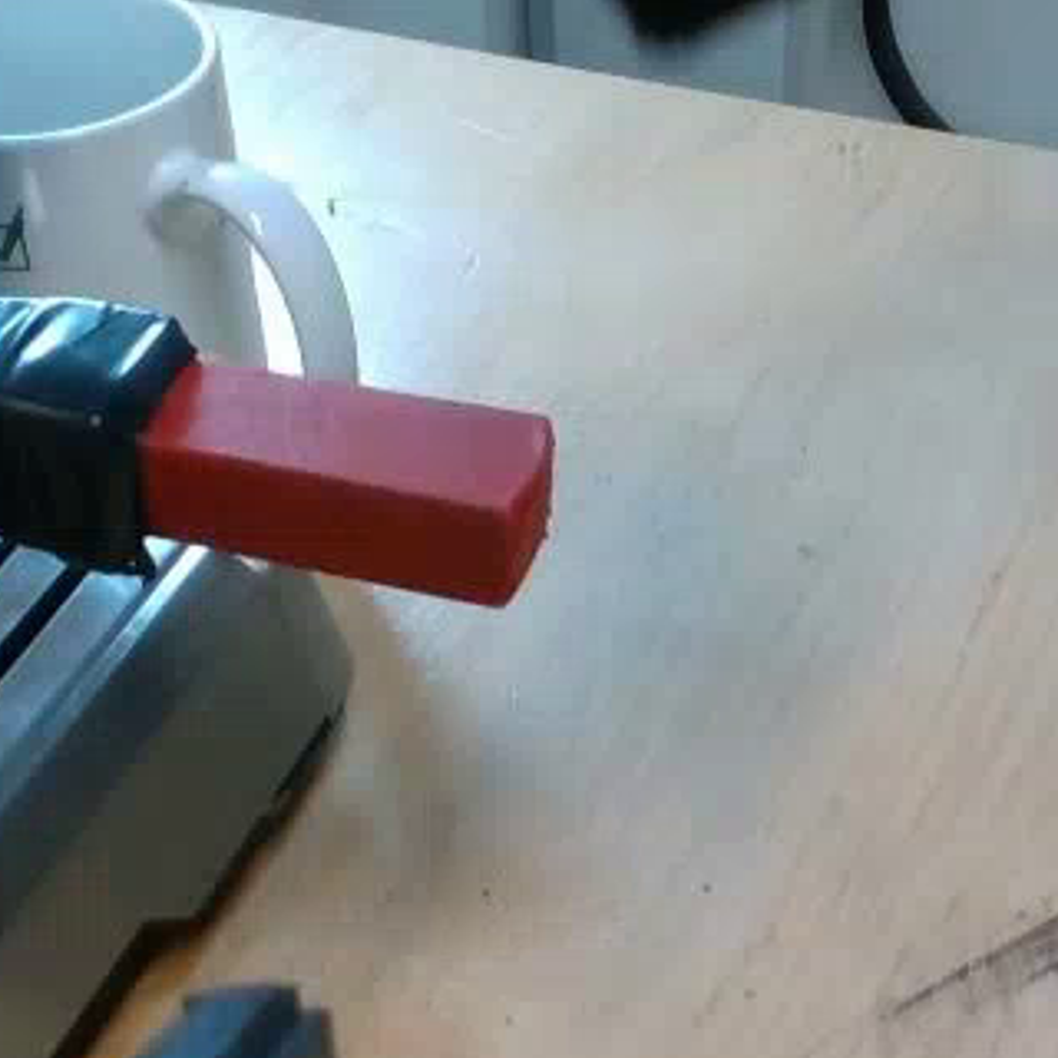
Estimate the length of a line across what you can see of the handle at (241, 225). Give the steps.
Actual size ≈ 5.4 cm
Edges: (173, 155), (355, 342)
Size in the image = √((355 − 173)² + (342 − 155)²) = 261 px
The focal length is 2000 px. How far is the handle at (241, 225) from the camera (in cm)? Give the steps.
Depth = focal length × actual size / size in the image = 2000 × 5.4 / 261 = 41.4 cm
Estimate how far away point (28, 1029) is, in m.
0.320
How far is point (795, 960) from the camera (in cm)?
37.6
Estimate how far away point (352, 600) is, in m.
0.451
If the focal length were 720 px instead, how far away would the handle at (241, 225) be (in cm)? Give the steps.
Depth = focal length × actual size / size in the image = 720 × 5.4 / 261 = 14.9 cm
